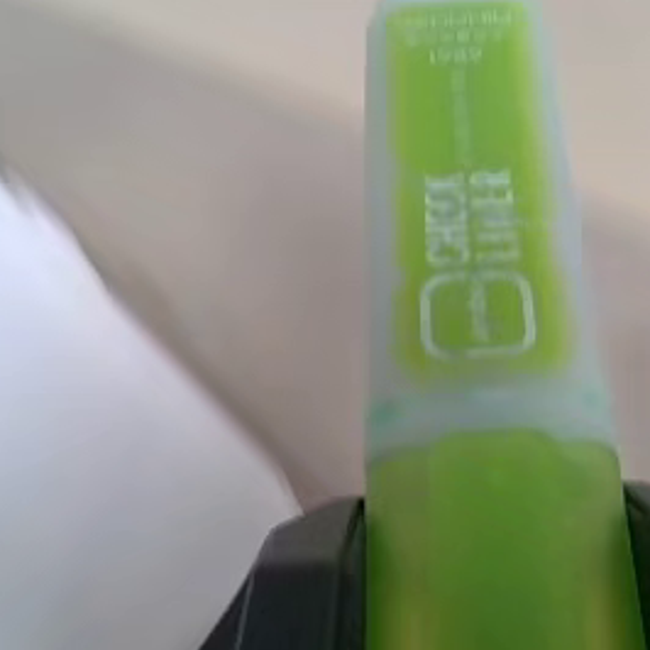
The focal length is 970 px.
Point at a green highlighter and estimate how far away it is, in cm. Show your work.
Location: (497, 536)
Edges: (370, 416), (612, 416)
Apparent size = 612 - 370 = 242 px
True size ≈ 2.3 cm
Depth = focal length · true size / apparent size = 970 · 2.3 / 242 = 9.2 cm
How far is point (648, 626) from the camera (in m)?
0.082
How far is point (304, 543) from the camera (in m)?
0.082
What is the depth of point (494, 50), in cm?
11.6
